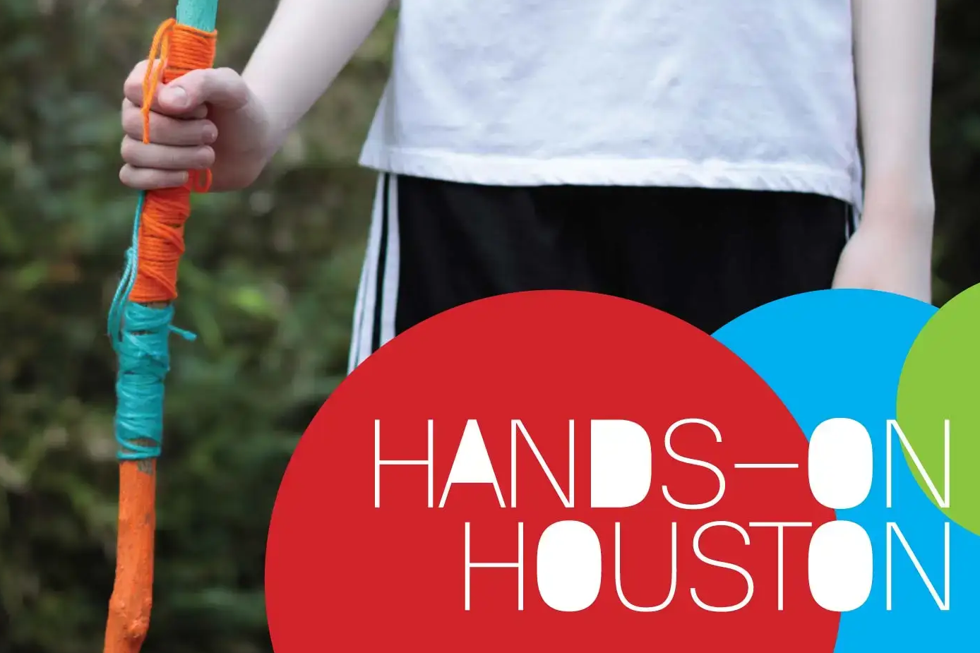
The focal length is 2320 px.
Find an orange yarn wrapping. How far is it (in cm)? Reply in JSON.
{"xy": [166, 200], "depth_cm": 146.0}
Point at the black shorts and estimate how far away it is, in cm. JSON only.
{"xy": [589, 247], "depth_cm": 155.8}
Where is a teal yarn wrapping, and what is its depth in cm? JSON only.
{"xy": [141, 363], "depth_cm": 146.5}
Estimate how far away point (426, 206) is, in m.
1.59
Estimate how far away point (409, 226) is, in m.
1.60
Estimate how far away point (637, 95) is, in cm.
152.0
